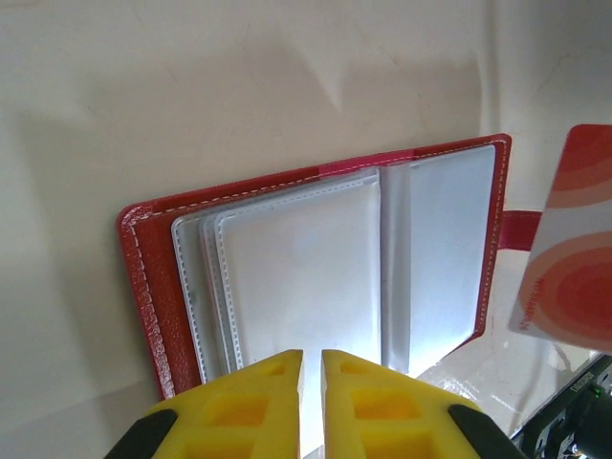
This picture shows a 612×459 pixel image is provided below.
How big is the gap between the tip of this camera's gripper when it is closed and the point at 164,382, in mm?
40

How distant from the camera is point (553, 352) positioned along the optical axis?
0.30 m

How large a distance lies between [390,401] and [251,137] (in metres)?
0.07

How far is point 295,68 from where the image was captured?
0.10 metres

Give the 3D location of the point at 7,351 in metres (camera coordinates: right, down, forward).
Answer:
(-0.066, 0.027, 0.081)

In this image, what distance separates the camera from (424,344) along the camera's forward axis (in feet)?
0.52

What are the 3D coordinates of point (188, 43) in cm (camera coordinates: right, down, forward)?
(-2.8, -4.3, 8.8)

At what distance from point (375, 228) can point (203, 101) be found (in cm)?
6.6

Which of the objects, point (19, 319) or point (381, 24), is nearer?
point (19, 319)

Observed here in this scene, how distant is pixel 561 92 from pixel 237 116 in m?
0.19

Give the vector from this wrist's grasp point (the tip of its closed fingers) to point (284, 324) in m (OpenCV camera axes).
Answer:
(-0.008, -0.006, 0.020)

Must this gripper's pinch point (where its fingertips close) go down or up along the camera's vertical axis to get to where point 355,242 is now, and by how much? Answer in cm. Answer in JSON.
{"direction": "up", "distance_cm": 3.1}

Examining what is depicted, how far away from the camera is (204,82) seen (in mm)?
92

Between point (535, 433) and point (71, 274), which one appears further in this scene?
point (535, 433)

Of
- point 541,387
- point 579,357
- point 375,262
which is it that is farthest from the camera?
point 579,357

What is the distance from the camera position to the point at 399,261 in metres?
0.14

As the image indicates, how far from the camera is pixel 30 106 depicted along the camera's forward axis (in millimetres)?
74

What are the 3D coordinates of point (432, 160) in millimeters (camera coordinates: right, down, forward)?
(46, -25, 136)

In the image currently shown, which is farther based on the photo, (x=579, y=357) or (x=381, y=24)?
(x=579, y=357)

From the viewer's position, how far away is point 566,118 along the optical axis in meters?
0.21

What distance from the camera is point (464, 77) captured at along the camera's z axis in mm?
149

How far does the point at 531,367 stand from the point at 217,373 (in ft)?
0.87

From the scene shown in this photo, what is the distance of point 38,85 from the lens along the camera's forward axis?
0.241 feet

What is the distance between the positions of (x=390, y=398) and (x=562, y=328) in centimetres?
10.0

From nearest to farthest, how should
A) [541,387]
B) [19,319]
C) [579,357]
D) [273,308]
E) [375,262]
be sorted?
[19,319] < [273,308] < [375,262] < [541,387] < [579,357]

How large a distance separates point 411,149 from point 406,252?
0.125 feet

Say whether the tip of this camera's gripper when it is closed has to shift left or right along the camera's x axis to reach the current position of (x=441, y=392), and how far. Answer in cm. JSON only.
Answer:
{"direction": "right", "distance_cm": 2.3}
